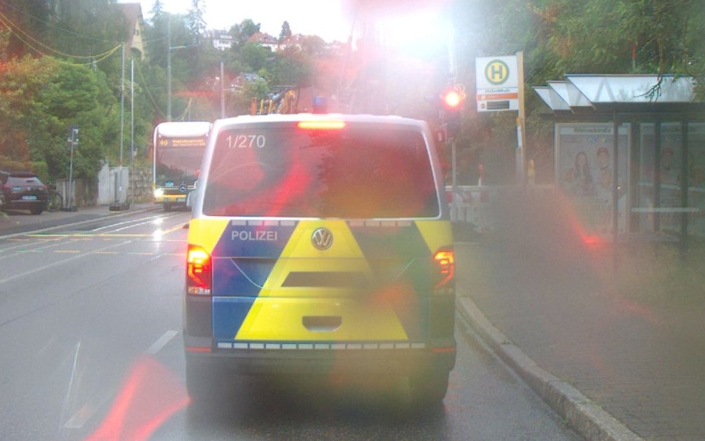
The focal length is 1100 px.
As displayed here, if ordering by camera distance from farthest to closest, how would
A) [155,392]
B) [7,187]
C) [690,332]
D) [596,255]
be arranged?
[7,187], [596,255], [690,332], [155,392]

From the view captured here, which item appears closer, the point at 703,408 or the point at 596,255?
the point at 703,408

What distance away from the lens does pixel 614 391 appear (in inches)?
297

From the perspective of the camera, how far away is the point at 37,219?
33.0 meters

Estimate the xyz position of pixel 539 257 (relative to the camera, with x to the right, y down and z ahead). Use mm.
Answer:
(3142, 586, 18738)

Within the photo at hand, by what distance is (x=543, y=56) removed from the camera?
27642 mm

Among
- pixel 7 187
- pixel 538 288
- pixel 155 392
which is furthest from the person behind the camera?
pixel 7 187

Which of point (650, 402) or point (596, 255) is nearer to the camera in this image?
point (650, 402)

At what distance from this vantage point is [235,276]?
7.01 metres

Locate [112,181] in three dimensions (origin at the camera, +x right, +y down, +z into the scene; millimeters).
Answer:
(-10638, -1631, 48202)

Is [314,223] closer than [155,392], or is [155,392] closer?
[314,223]

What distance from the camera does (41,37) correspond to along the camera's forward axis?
1857 inches

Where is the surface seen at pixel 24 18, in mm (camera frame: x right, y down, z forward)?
(-13487, -7911, 44250)

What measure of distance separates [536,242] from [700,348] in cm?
952

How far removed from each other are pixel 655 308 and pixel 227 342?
6.79 m

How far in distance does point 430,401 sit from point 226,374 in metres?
1.51

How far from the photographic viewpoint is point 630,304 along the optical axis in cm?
1279

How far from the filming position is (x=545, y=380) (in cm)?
829

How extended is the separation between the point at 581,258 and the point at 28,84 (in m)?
17.6

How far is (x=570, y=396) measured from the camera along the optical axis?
296 inches

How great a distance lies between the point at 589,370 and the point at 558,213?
10.8 metres

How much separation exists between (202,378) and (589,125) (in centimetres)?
1345

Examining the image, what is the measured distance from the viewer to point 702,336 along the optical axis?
10391mm
